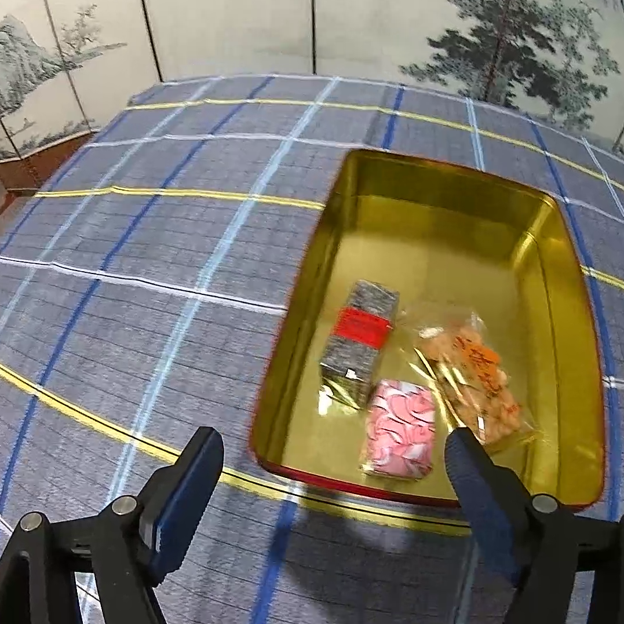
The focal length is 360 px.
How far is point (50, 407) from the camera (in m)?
0.19
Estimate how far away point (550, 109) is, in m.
0.72
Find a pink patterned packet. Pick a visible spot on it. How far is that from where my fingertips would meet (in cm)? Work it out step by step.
Where the fingertips would meet: pixel (333, 431), depth ≈ 13.1 cm
Pink patterned packet: pixel (401, 435), depth ≈ 16.3 cm
Forward = object depth - fingertip depth = 16.3 - 13.1 = 3.2 cm
Right of the fingertips ≈ 3.2 cm
Down from the fingertips ≈ 1.2 cm
Distance = sqrt(forward^2 + right^2 + down^2) = sqrt(3.2^2 + 3.2^2 + 1.2^2) = 4.7 cm
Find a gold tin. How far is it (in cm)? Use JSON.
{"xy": [568, 304], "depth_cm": 20.5}
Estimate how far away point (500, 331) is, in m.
0.23
